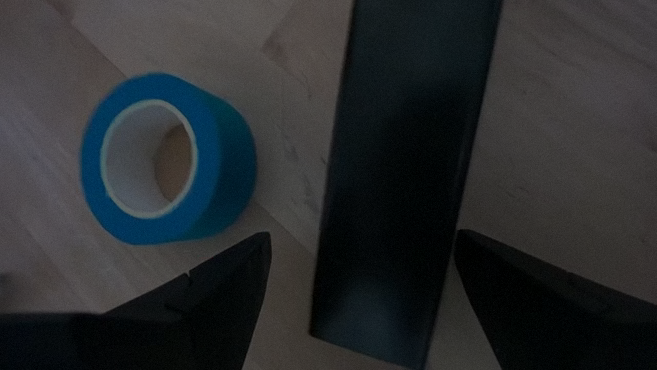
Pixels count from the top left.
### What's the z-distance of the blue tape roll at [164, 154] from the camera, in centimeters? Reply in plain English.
The camera is separated from the blue tape roll at [164, 154] by 13.4 centimetres.

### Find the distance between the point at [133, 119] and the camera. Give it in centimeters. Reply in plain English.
Along the camera's viewing axis, the point at [133, 119] is 11.8 centimetres out.

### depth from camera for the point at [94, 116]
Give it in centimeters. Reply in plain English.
The camera depth at the point at [94, 116] is 11.7 centimetres.

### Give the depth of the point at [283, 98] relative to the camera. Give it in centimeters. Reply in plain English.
The point at [283, 98] lies at roughly 12.0 centimetres from the camera.

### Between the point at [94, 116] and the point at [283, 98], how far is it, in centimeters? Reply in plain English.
Taking depth into account, the point at [283, 98] and the point at [94, 116] are 6.7 centimetres apart.

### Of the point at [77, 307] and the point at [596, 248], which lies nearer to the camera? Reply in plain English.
Between the point at [77, 307] and the point at [596, 248], the one closer to the camera is the point at [596, 248].

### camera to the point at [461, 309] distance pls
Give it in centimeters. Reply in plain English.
The point at [461, 309] lies at roughly 10.0 centimetres from the camera.

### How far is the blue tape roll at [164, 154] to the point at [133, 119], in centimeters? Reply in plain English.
The estimated distance from the point at [133, 119] to the blue tape roll at [164, 154] is 2.0 centimetres.

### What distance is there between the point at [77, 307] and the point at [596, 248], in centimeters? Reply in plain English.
Taking depth into account, the point at [77, 307] and the point at [596, 248] are 19.5 centimetres apart.

